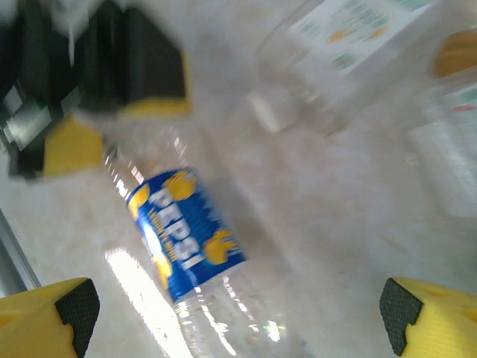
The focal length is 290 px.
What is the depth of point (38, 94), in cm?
12.2
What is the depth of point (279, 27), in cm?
28.5
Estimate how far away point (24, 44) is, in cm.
12.2
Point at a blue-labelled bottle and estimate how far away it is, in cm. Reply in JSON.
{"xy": [226, 320], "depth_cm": 21.9}
